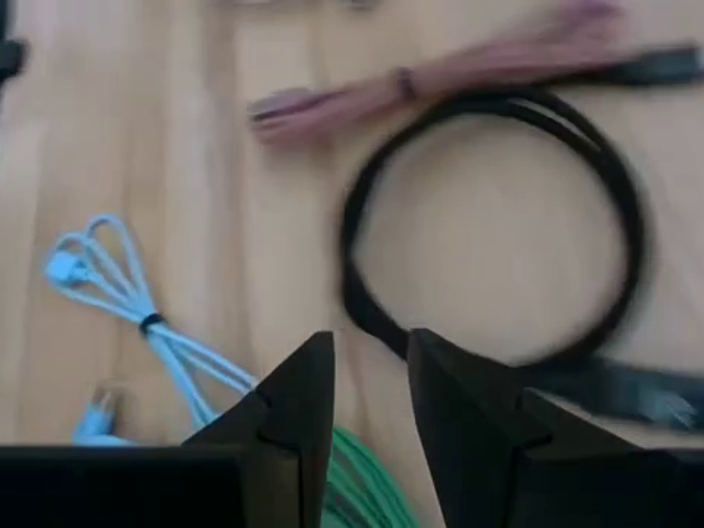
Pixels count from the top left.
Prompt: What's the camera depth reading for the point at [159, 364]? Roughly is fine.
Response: 8 inches

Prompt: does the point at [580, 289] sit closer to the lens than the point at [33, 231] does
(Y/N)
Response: Y

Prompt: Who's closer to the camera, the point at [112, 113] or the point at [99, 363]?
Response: the point at [99, 363]

